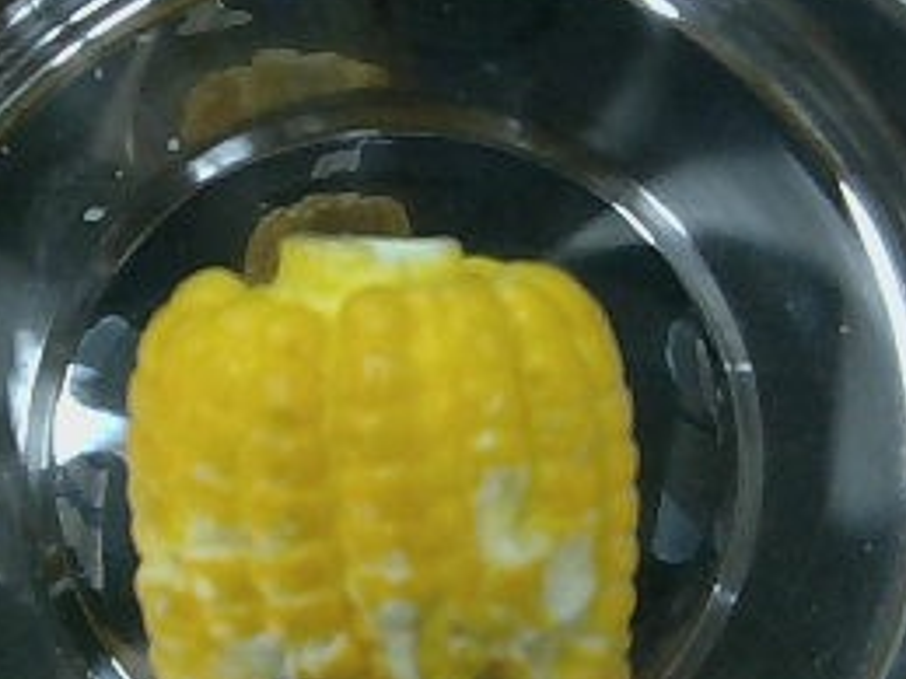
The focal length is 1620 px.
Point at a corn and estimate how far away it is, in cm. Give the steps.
Pixel: (379, 442)
Endpoints: (152, 637), (627, 637)
Size in the image = 627 - 152 = 475 px
Actual size ≈ 4.4 cm
Depth = focal length · actual size / size in the image = 1620 · 4.4 / 475 = 15.0 cm
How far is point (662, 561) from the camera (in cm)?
29.2
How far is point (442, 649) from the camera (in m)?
0.146
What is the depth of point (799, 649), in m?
0.281
